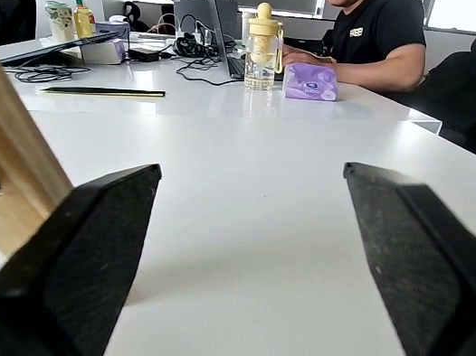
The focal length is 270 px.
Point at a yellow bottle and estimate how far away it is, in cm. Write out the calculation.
Location: (261, 47)
Edges: (245, 46), (281, 47)
Size in the image = √((281 - 245)² + (47 - 46)²) = 36 px
Real size ≈ 8.4 cm
Distance from the camera = focal length × real size / size in the image = 270 × 8.4 / 36 = 63.0 cm
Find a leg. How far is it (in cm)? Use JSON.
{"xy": [10, 166], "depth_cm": 9.4}
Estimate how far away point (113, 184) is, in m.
0.074
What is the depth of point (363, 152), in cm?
38.4
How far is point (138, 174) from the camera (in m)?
0.088
